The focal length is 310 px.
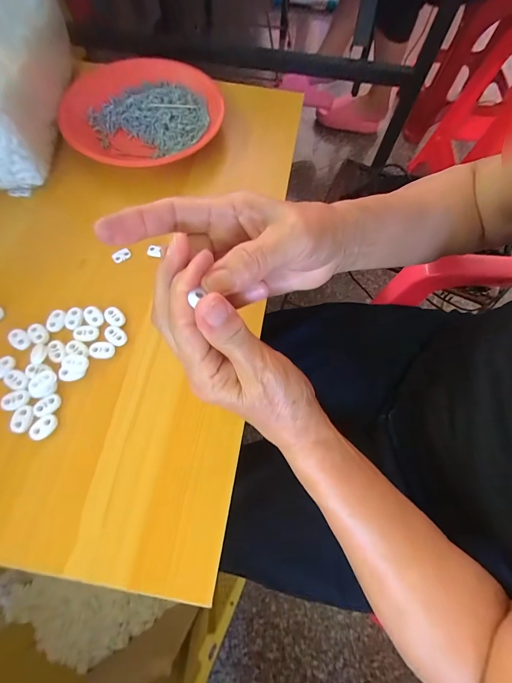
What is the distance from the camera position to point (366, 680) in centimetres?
60.5

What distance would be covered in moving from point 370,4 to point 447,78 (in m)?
0.61

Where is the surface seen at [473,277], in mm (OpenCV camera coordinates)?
(282, -83, 400)

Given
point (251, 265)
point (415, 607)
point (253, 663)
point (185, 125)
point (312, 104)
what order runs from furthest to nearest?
point (312, 104), point (253, 663), point (185, 125), point (415, 607), point (251, 265)

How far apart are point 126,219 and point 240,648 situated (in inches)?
32.19

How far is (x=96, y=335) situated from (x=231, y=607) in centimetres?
44.8

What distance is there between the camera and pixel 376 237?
25.4cm

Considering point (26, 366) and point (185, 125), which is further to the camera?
point (185, 125)

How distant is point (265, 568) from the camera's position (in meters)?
0.34

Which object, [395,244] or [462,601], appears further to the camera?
[395,244]

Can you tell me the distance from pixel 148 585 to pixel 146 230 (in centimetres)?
24.7

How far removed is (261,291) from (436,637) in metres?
0.24

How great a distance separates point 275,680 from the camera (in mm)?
604

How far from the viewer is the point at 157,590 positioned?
0.22 metres

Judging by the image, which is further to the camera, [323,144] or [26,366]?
[323,144]

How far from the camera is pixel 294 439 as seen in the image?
21.1 cm

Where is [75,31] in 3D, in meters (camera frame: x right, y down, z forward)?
(-0.343, -0.587, 0.584)

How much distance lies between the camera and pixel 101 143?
386 millimetres

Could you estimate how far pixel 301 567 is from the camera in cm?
34.2

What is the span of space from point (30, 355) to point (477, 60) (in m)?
1.57

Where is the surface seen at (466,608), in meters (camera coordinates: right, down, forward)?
(0.137, 0.173, 0.199)

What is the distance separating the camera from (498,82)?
104.3 cm

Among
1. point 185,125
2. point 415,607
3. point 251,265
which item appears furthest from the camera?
point 185,125
